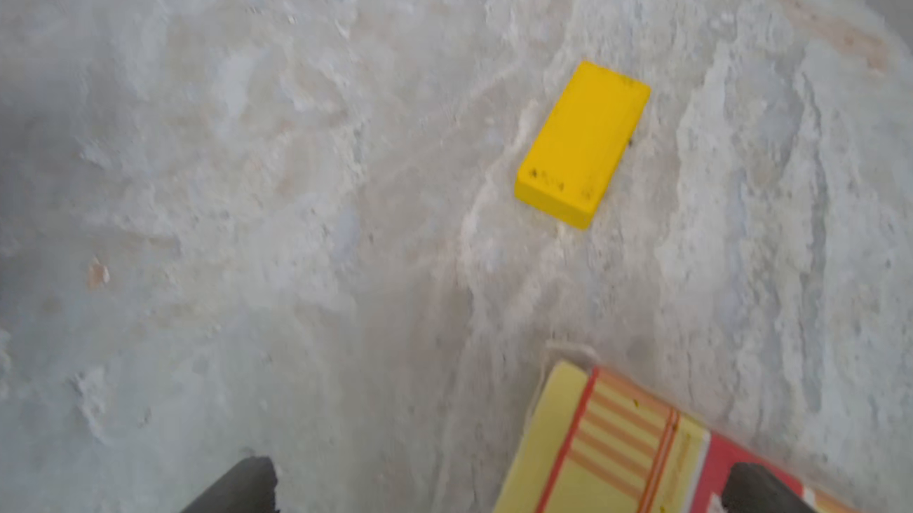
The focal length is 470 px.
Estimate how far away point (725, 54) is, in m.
0.218
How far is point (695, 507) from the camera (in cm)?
11.8
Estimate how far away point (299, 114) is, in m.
0.203
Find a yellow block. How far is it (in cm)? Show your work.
Pixel: (581, 141)
Opposite edges: (546, 212), (614, 72)
Apparent span = √((614 − 546)² + (212 − 72)²) = 156 px
True span ≈ 6.2 cm
Depth = focal length × true span ÷ apparent span = 470 × 6.2 ÷ 156 = 18.7 cm
